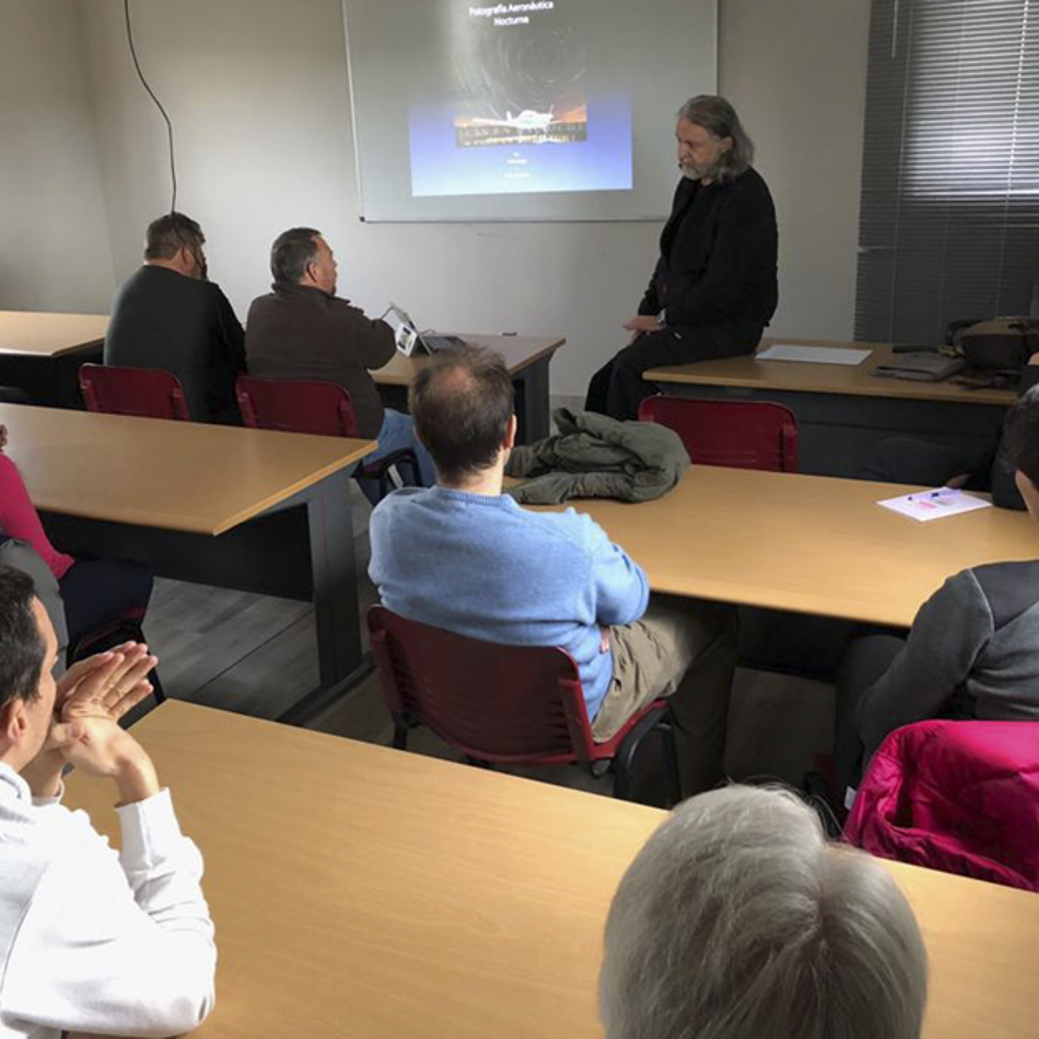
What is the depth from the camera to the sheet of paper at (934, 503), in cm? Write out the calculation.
Edges: (878, 504), (991, 505)
Physical span across the view ≈ 26.0 cm
Span in pixels = √((991 − 878)² + (505 − 504)²) = 113 px
Focal length ≈ 1160 px
Depth = focal length × physical span / span in pixels = 1160 × 26.0 / 113 = 266.9 cm
